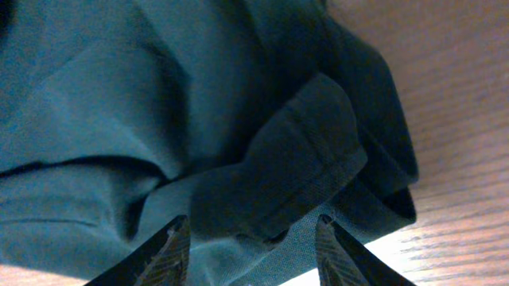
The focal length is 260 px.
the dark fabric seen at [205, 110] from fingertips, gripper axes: 22 mm left; 34 mm up; 45 mm forward
